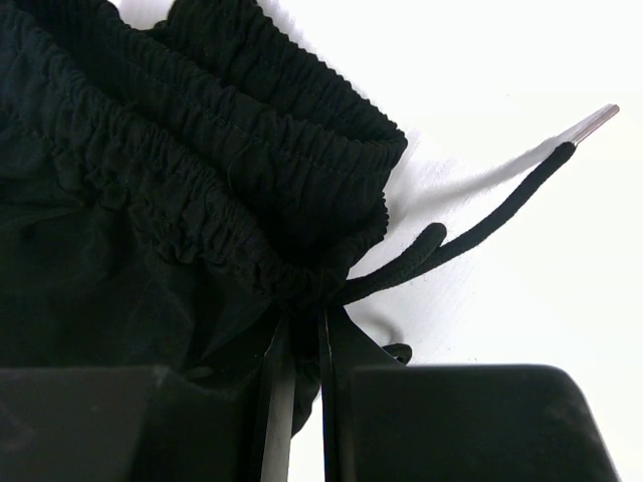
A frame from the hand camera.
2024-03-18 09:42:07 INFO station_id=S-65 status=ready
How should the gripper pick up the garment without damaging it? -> Pinch the gathered fabric gently
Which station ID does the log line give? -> S-65
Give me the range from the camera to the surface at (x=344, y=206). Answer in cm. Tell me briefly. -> About 14.7 centimeters.
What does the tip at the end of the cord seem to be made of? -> It seems to be made of shiny metal.
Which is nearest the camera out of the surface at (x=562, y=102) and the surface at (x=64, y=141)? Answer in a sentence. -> The surface at (x=562, y=102) sits closer.
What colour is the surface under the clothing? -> White
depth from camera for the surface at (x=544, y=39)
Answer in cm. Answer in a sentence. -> The camera is 13.1 centimeters from the surface at (x=544, y=39).
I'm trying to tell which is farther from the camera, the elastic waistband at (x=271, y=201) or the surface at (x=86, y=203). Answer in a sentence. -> That would be the surface at (x=86, y=203).
